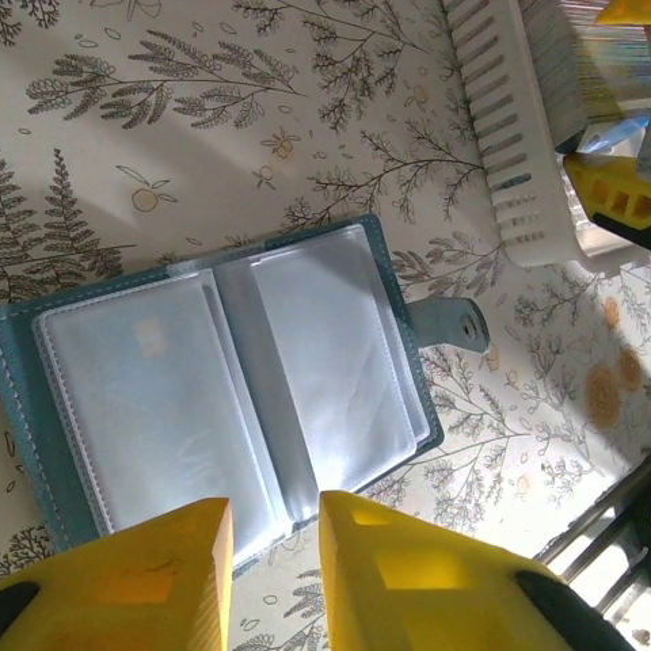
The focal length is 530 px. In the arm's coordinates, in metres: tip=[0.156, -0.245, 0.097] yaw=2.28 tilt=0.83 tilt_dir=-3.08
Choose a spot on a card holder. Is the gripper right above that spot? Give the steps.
Card holder: at (236, 379)
Going straight down, the gripper lands at: (139, 482)
Gap right in the picture ≈ 0.032 m
Gap up in the picture ≈ 0.032 m
Picture right, in the arm's axes = (cos(yaw), sin(yaw)) = (cos(2.28), sin(2.28)) = (-0.651, 0.759)
Picture up, in the arm's axes = (-sin(yaw), cos(yaw)) = (-0.759, -0.651)
Move = gap right × picture right + gap up × picture up = 0.032 × (-0.651, 0.759) + 0.032 × (-0.759, -0.651) = (-0.045, 0.003) m
Target = tip + move = (0.156, -0.245) + (-0.045, 0.003) = (0.111, -0.242) m
Length of the move = √((-0.045)² + 0.003²) = 0.045 m
Lined up (within 0.02 m)? 0.045 ≥ 0.02, so no
